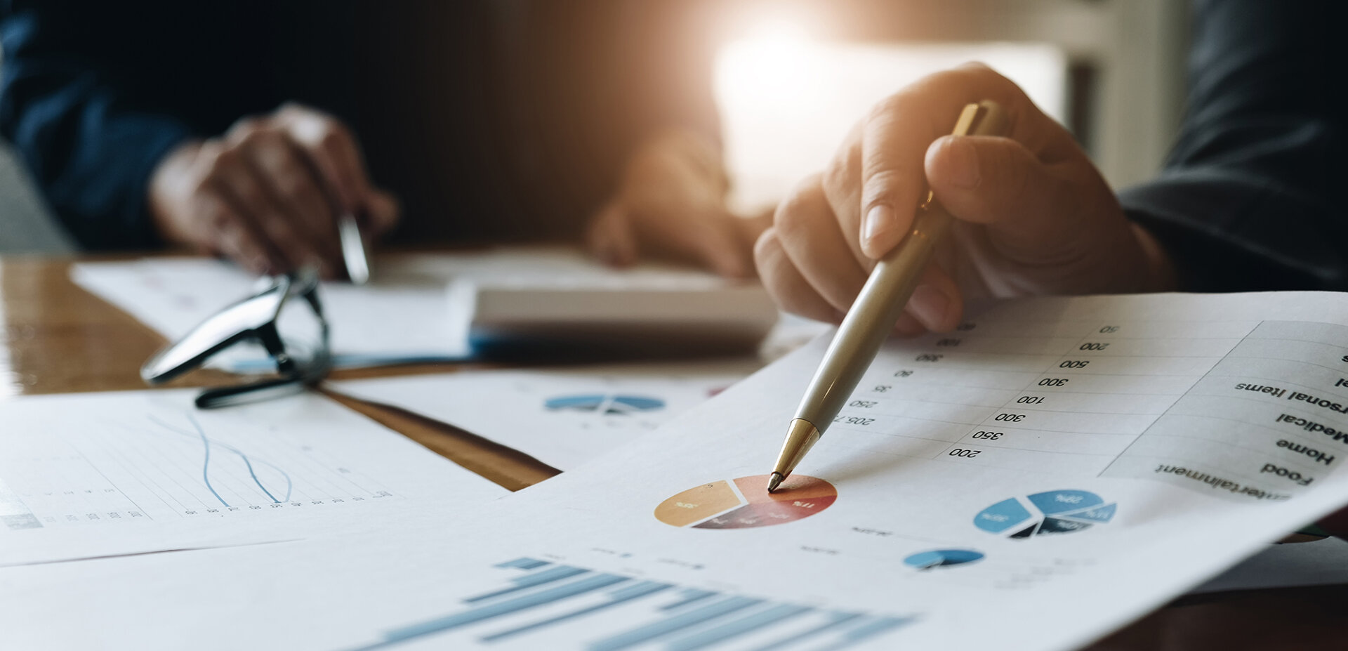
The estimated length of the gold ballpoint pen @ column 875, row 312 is 14 cm.
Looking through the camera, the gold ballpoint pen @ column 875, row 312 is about 42 cm away.
